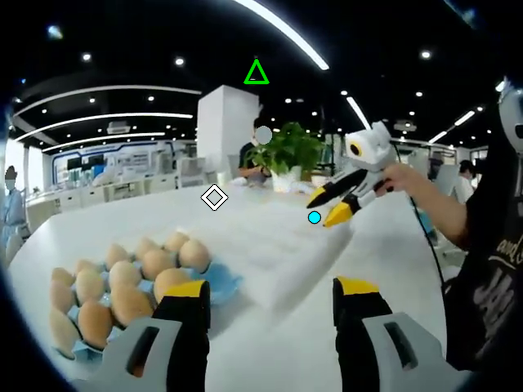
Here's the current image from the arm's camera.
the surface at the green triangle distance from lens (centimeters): 289.0
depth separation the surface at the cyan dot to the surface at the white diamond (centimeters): 36.2
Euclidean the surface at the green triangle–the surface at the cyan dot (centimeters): 371.9
